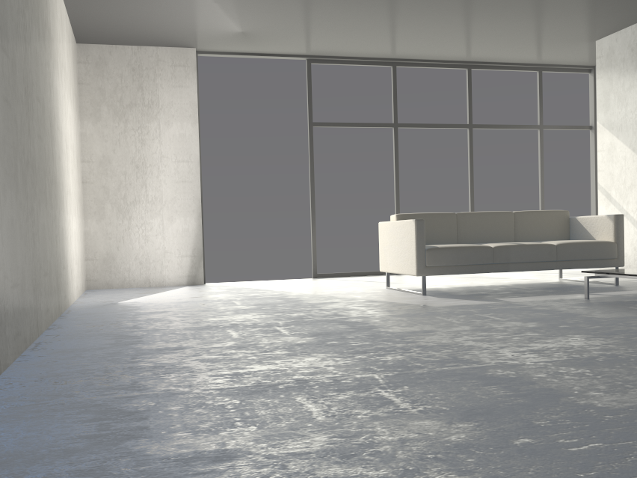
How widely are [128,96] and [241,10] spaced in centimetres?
166

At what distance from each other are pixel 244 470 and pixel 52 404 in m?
0.89

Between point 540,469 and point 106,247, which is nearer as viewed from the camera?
point 540,469

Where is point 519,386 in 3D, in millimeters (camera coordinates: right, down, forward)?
(624, 459, 2069)

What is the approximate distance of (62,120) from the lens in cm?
504

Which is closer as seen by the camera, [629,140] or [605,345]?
[605,345]

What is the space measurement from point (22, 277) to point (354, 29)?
15.0ft

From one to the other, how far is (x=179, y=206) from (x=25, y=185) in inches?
148

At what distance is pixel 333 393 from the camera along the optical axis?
2.03 meters

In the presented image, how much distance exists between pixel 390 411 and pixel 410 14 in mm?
5128

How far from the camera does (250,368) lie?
8.04 feet

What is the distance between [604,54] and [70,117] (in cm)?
546

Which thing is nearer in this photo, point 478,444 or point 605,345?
point 478,444

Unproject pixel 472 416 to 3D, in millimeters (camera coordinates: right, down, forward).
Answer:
(404, 467, 1745)

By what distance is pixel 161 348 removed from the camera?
2943 millimetres

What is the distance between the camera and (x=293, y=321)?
3.79 m

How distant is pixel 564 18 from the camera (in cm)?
650

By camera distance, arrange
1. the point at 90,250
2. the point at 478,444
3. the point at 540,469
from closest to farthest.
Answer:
1. the point at 540,469
2. the point at 478,444
3. the point at 90,250

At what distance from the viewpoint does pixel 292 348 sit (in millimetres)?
2856

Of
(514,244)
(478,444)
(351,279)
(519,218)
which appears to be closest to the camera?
(478,444)

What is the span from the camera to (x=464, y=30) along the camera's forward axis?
6754 mm

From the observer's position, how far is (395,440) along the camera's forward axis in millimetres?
1550

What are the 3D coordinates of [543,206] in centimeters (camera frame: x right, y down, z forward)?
(278, -40, 832)
